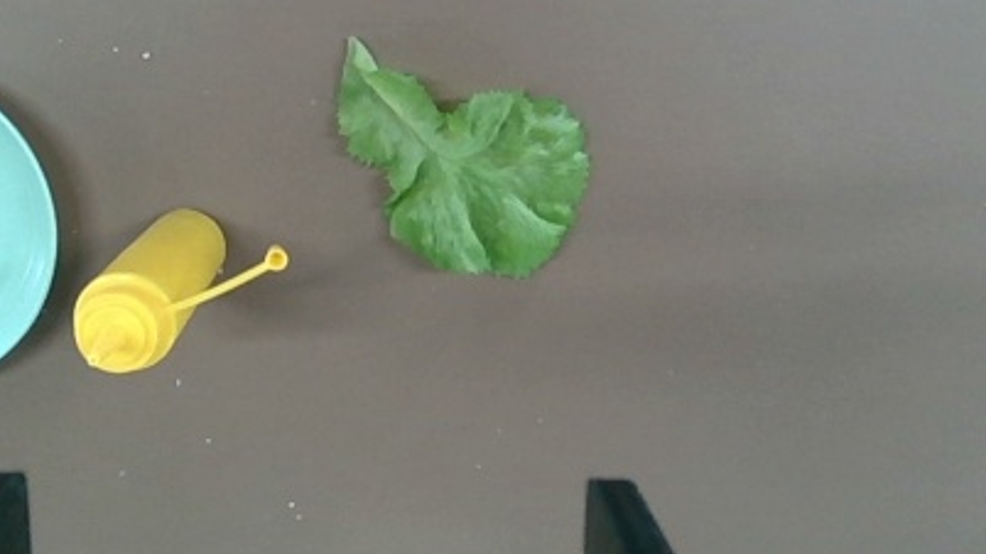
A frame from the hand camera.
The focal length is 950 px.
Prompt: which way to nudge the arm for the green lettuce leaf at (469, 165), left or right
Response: Right.

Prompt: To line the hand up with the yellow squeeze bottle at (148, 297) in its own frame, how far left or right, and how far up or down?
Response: 90 mm to the left, then 34 mm down.

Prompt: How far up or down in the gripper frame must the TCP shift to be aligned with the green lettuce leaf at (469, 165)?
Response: 9 mm up.

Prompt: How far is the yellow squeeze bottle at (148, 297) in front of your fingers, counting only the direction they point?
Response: 260 mm.

